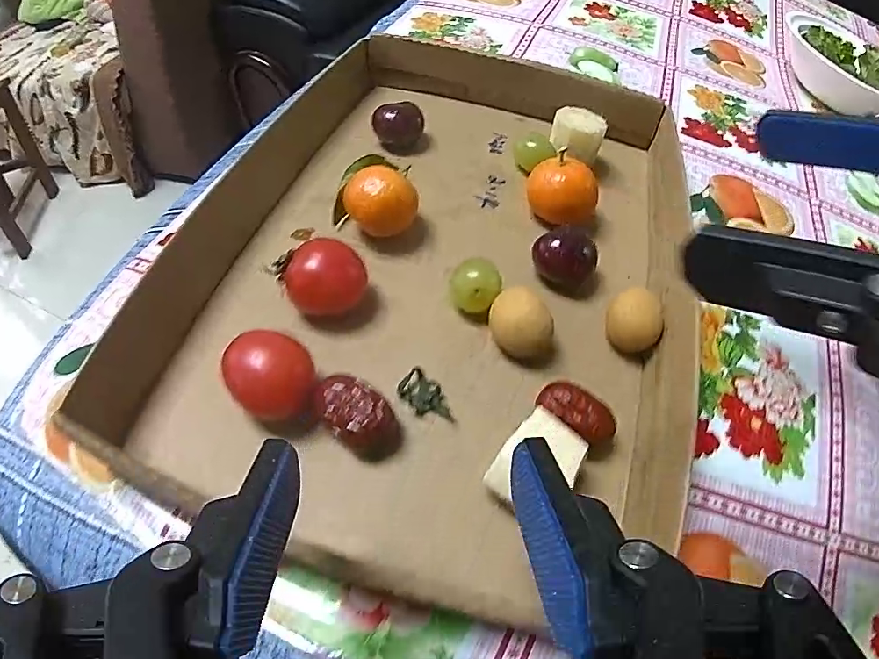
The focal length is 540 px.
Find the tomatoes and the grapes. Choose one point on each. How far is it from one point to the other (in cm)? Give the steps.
Tomatoes: pixel (266, 373), depth: about 17.9 cm
Grapes: pixel (475, 285), depth: about 21.5 cm
Offset in the image plane: about 8.1 cm
Depth offset = 21.5 - 17.9 = 3.6 cm
Distance = sqrt(offset in the image plane^2 + depth offset^2) = sqrt(8.1^2 + 3.6^2) = 8.9 cm
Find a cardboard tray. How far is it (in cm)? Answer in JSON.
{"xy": [247, 175], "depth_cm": 24.9}
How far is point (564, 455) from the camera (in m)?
0.16
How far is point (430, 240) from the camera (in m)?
0.26
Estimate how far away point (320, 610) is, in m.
0.16
